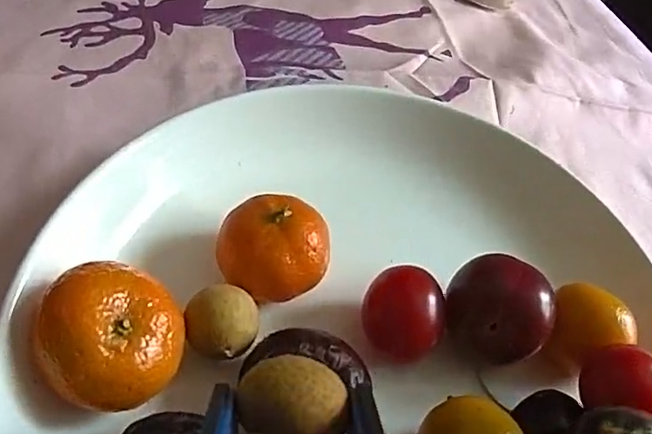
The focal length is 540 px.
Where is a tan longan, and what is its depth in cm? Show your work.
Pixel: (294, 420)
Opposite edges: (245, 374), (341, 427)
Apparent span = sqrt((341 - 245)^2 + (427 - 374)^2) = 110 px
Actual span: about 2.5 cm
Depth = focal length * actual span / apparent span = 540 * 2.5 / 110 = 12.3 cm
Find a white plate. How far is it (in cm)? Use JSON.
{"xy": [375, 163], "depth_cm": 22.1}
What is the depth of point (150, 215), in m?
0.186
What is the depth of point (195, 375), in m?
0.170
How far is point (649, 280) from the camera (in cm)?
19.2
